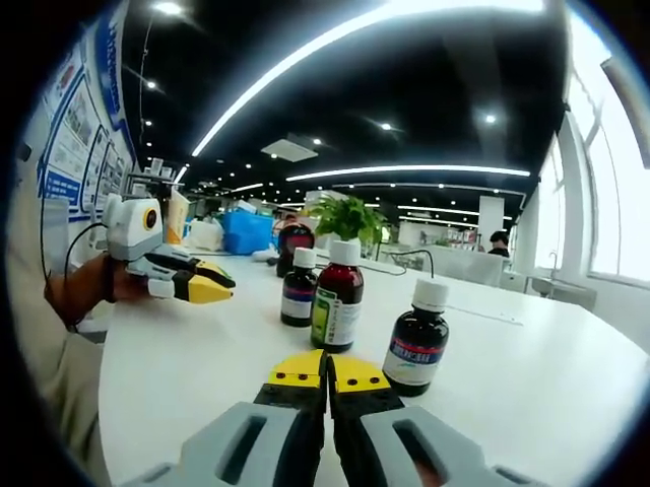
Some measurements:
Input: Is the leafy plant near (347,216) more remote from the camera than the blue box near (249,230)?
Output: Yes.
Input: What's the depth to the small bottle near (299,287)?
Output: 25.6 cm.
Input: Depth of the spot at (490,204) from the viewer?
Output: 390.0 cm.
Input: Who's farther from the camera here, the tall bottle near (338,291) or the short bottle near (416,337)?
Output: The tall bottle.
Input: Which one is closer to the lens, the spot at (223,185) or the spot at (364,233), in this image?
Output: The spot at (364,233).
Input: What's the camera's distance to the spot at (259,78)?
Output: 187.5 cm.
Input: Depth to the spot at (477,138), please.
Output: 250.0 cm.
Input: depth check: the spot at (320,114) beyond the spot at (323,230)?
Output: Yes.
